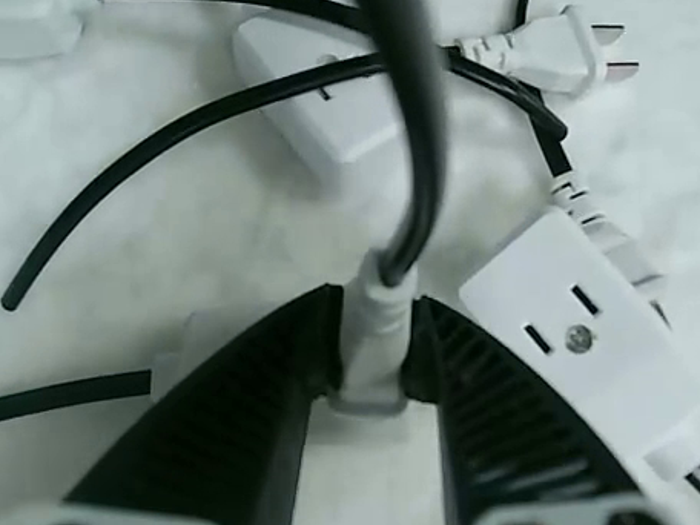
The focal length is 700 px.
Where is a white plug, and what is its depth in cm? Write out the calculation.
Pixel: (548, 297)
Edge pixels: (504, 250), (685, 432)
Span in the image = √((685 − 504)² + (432 − 250)²) = 257 px
Real span ≈ 4.9 cm
Distance from the camera = focal length × real span / span in the image = 700 × 4.9 / 257 = 13.3 cm
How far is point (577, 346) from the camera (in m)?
0.139
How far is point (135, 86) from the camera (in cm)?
20.1
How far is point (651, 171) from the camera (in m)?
0.183
